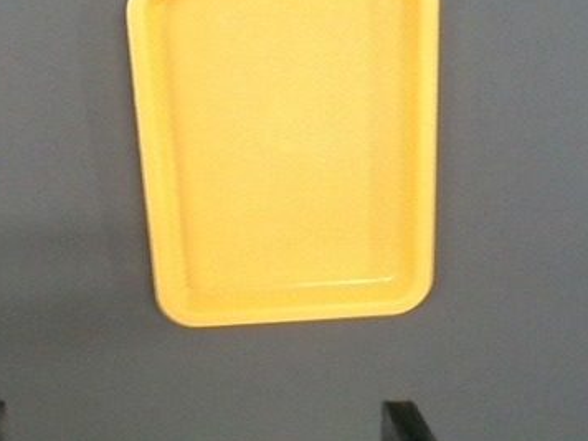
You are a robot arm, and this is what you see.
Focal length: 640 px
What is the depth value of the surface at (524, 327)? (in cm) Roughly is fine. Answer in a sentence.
Along the camera's viewing axis, the surface at (524, 327) is 70 cm out.

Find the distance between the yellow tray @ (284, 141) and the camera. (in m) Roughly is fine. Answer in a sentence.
The yellow tray @ (284, 141) sits 0.60 m from the camera.

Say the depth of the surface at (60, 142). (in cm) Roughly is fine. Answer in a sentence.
The distance from the camera to the surface at (60, 142) is 58 cm.

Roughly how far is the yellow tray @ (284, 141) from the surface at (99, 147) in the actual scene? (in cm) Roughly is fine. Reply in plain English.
Straight-line distance, the yellow tray @ (284, 141) to the surface at (99, 147): 17 cm.

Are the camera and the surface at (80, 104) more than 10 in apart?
Yes.

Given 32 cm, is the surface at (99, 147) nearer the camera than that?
No.

